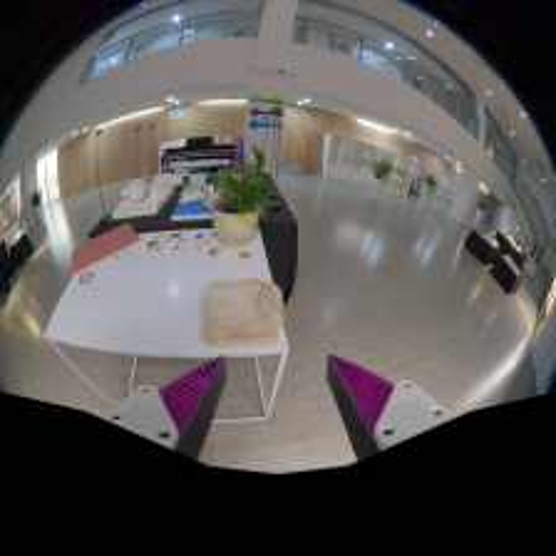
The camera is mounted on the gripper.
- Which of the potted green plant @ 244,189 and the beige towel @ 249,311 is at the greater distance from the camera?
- The potted green plant.
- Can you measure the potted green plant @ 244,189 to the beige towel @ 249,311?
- Around 405 mm.
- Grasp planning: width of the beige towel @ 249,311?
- Around 200 mm.
